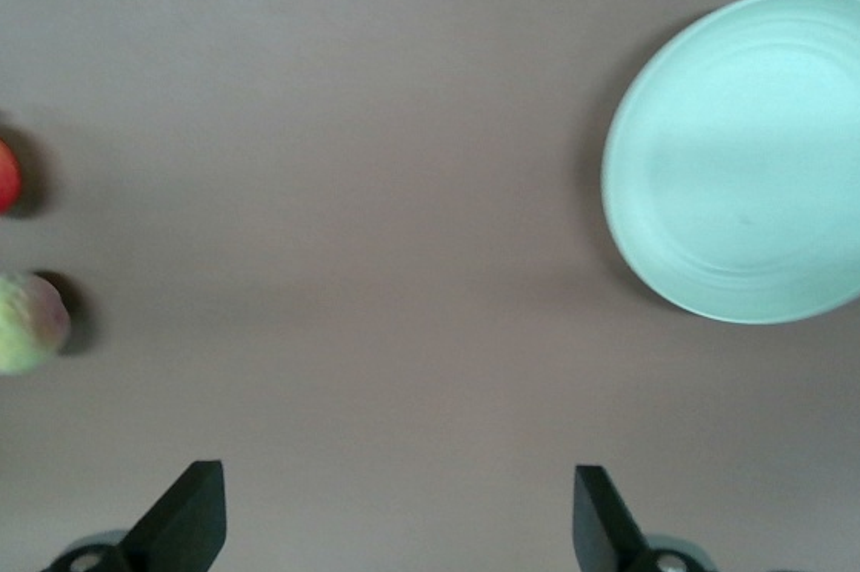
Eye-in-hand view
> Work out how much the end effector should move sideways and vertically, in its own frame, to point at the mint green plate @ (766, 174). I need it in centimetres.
right 24.2 centimetres, up 9.2 centimetres
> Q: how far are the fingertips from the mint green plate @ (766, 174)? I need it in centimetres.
37.1 centimetres
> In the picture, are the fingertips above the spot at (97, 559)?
yes
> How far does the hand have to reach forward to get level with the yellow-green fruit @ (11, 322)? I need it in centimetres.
29.7 centimetres
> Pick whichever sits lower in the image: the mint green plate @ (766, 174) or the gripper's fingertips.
the gripper's fingertips
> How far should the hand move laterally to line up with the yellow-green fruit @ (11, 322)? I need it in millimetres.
left 322 millimetres
